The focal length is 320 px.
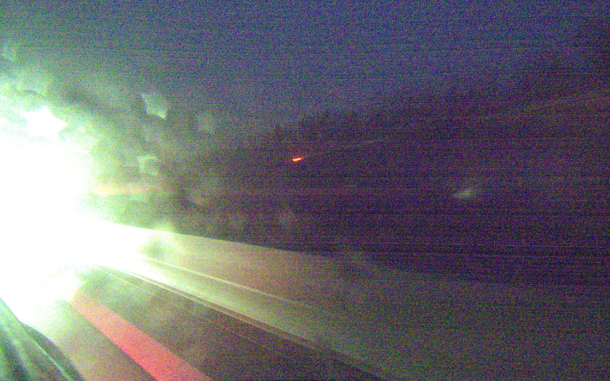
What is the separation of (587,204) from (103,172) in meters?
53.1

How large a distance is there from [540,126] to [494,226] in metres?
29.5

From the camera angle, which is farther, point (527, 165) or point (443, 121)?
point (443, 121)

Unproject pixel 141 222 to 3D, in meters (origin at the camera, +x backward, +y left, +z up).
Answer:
(-7.13, 3.57, -0.73)

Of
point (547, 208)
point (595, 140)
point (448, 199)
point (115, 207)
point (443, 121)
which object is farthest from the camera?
point (443, 121)

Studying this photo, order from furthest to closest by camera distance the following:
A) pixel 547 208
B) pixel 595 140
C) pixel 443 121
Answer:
pixel 443 121 → pixel 595 140 → pixel 547 208

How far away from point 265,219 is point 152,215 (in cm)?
401

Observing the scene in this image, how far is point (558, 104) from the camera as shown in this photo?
24.7m

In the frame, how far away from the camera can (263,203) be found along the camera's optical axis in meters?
5.83

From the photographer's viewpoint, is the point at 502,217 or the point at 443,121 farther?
the point at 443,121

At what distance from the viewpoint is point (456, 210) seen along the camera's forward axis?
359 centimetres

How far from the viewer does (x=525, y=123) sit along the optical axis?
26.9 metres

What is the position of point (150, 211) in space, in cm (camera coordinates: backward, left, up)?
(-814, 384, -55)

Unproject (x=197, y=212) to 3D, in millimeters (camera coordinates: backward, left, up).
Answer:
(-6712, 2184, -474)

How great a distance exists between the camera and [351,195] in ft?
16.0

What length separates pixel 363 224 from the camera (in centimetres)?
397

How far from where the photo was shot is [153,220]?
7053 mm

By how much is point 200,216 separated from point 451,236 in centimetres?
489

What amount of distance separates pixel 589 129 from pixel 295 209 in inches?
1113

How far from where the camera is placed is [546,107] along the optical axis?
25.5 metres

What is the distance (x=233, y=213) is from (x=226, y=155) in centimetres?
7090

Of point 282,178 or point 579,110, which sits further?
point 579,110

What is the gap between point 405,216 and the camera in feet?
12.6
